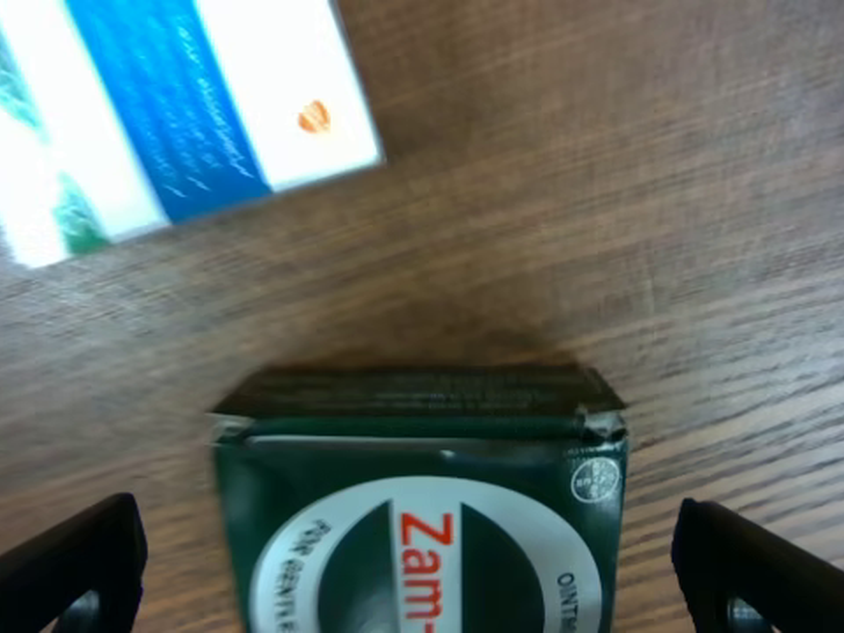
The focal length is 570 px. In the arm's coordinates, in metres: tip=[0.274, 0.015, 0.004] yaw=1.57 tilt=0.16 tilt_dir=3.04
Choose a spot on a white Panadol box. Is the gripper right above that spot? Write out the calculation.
White Panadol box: at (150, 111)
Where the gripper would land: (422, 523)
Gap right in the image ≈ -0.033 m
Gap up in the image ≈ 0.064 m
Image right, in the arm's axes = (cos(yaw), sin(yaw)) = (cos(1.57), sin(1.57)) = (0.001, 1.000)
Image up, in the arm's axes = (-sin(yaw), cos(yaw)) = (-1.000, 0.001)
Move = gap right * image right + gap up * image up = -0.033 * (0.001, 1.000) + 0.064 * (-1.000, 0.001) = (-0.064, -0.033) m
New position = tip + move = (0.274, 0.015) + (-0.064, -0.033) = (0.210, -0.018) m
Distance to move = sqrt((-0.064)^2 + (-0.033)^2) = 0.072 m
Lined up (within 0.02 m)? 0.072 >= 0.02, so no
